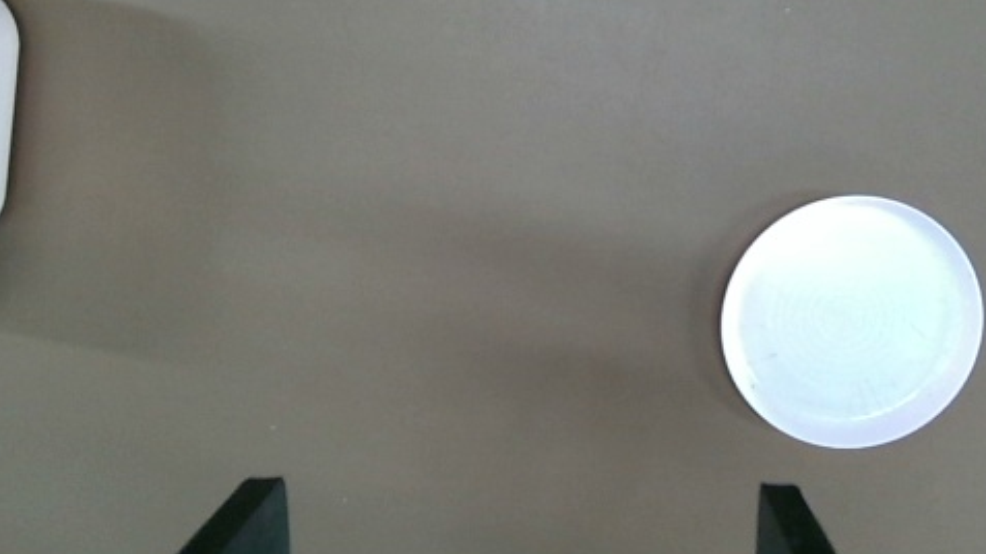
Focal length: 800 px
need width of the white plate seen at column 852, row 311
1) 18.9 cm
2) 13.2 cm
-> 1) 18.9 cm
